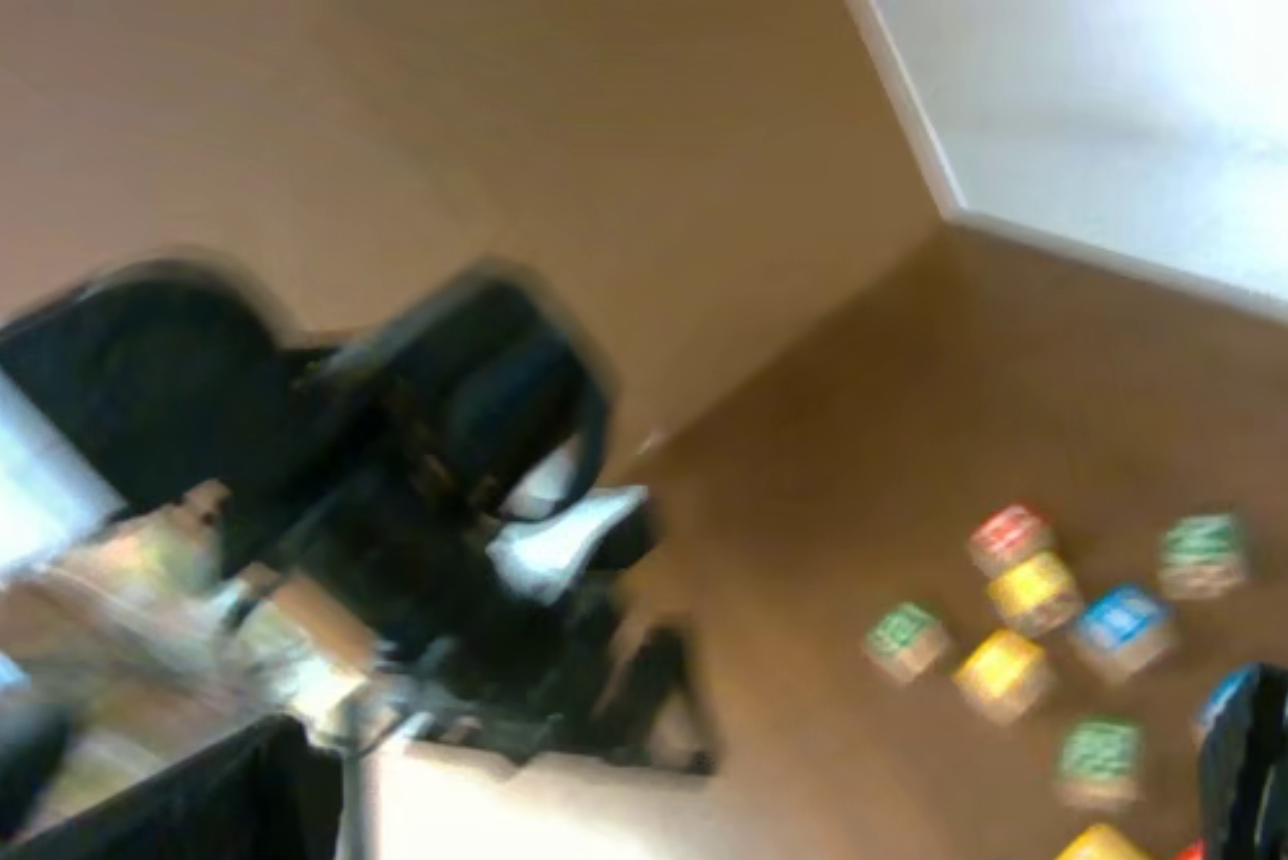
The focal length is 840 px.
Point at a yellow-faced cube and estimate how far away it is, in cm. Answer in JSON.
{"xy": [1005, 680], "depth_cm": 50.1}
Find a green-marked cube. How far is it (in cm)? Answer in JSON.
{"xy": [907, 641], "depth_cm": 54.3}
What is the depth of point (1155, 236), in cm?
69.1
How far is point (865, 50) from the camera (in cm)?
83.7
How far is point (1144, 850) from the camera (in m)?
0.404
